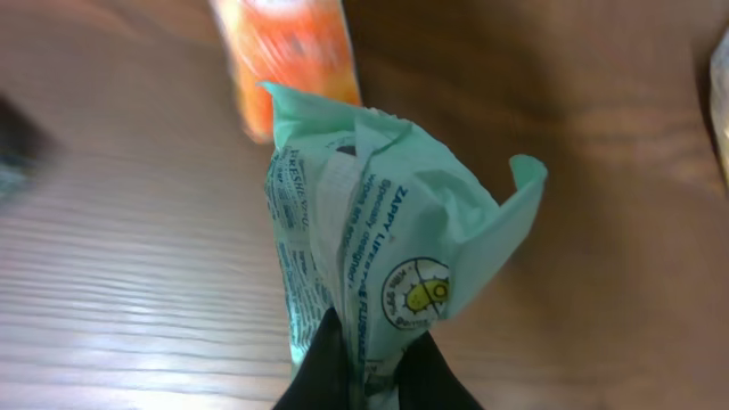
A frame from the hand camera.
What width must the gripper clear to close on the round label at (416,283)?
1.2 cm
Can you tell how far the mint-green plastic pouch is from the camera?
6.5 cm
